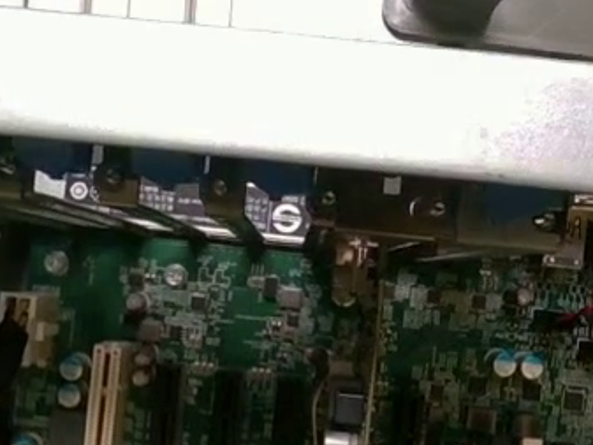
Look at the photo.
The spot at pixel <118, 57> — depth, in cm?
roughly 9.0 cm

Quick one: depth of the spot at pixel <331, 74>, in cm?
roughly 9.0 cm

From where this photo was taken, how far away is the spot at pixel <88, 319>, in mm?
roughly 238 mm

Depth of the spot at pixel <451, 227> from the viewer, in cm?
roughly 13.1 cm

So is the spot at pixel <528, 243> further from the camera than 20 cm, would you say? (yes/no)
no

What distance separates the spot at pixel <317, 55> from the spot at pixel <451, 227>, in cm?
roughly 5.4 cm

